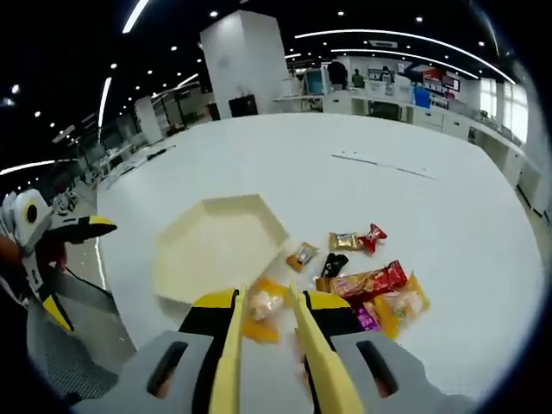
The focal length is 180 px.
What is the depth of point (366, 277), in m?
0.164
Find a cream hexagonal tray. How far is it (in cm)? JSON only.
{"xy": [225, 241], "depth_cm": 27.5}
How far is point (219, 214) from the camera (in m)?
0.325
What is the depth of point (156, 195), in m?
0.479
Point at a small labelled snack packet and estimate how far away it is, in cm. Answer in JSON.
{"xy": [305, 252], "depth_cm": 22.9}
